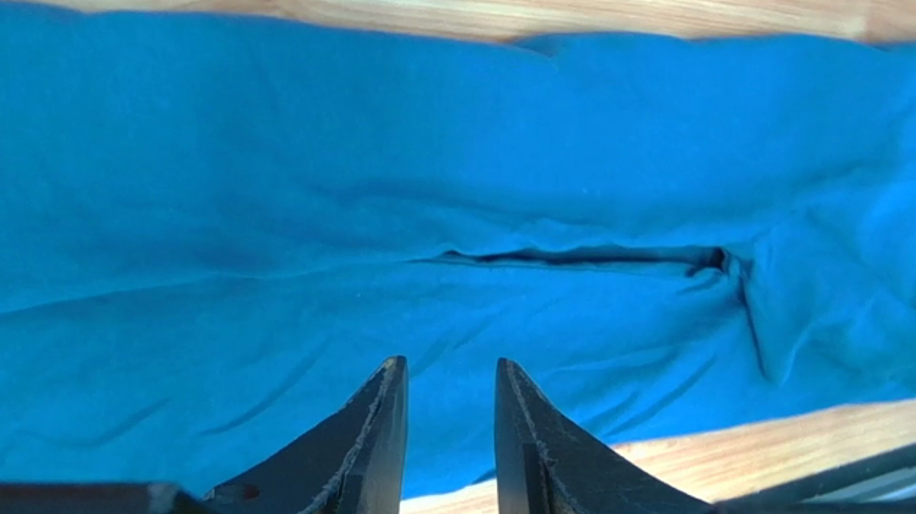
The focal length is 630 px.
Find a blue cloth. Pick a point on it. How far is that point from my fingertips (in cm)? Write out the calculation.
Where the fingertips would meet: at (450, 372), depth: about 14.9 cm
Blue cloth: at (177, 210), depth: about 22.2 cm
Ahead = object depth - fingertip depth = 22.2 - 14.9 = 7.3 cm
Right of the fingertips: about -9.8 cm
Down from the fingertips: about -4.9 cm
Distance = sqrt(ahead^2 + right^2 + down^2) = sqrt(7.3^2 + (-9.8)^2 + (-4.9)^2) = 13.2 cm
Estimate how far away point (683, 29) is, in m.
0.31
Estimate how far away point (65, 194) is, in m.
0.20
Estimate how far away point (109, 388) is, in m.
0.23
